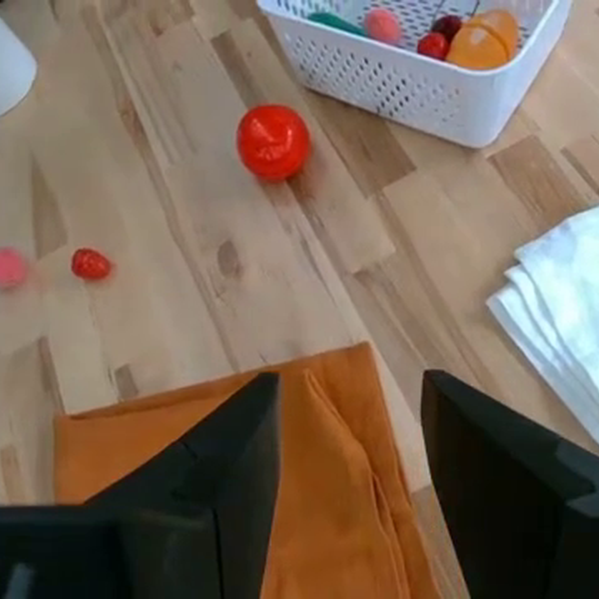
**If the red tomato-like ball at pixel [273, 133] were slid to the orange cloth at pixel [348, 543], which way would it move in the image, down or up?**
Down

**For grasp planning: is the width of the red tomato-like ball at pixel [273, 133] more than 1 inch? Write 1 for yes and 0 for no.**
1

